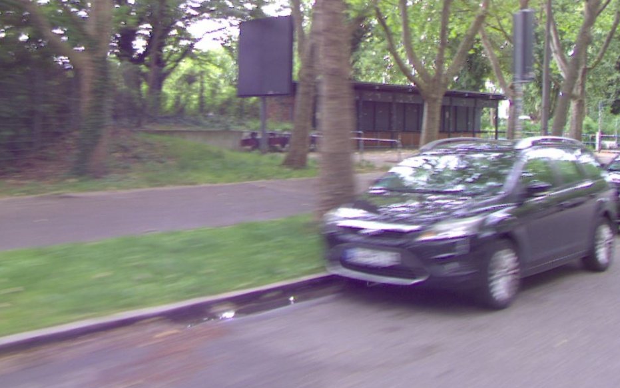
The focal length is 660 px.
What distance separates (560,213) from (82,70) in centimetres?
1067

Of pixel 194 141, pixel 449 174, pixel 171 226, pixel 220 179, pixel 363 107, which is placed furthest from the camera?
pixel 363 107

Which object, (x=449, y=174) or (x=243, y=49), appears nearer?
(x=449, y=174)

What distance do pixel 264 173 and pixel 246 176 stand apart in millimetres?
767

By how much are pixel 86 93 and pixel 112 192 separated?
2.88 meters

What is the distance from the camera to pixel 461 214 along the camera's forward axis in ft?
21.1

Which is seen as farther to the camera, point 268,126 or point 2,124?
point 268,126

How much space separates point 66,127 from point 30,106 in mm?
2293

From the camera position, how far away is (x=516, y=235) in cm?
681

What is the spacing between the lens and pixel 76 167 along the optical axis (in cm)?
1458

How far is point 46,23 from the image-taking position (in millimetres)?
13827

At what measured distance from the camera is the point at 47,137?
1771 centimetres

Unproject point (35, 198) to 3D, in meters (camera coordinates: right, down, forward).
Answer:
(-4.98, 0.11, 11.45)

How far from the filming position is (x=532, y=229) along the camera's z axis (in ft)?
22.8

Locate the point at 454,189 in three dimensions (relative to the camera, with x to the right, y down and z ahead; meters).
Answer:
(1.40, -0.06, 7.04)

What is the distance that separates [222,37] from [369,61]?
15.0 m

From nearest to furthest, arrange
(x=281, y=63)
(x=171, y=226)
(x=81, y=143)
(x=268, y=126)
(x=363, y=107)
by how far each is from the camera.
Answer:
(x=171, y=226)
(x=81, y=143)
(x=281, y=63)
(x=268, y=126)
(x=363, y=107)

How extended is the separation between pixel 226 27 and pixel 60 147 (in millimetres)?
17797

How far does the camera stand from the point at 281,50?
23.6m

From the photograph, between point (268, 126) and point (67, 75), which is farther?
point (268, 126)

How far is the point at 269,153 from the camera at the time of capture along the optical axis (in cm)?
2282

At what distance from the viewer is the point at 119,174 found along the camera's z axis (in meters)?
15.2

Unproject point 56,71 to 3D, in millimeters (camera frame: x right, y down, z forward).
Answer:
(-7121, -3275, 17618)
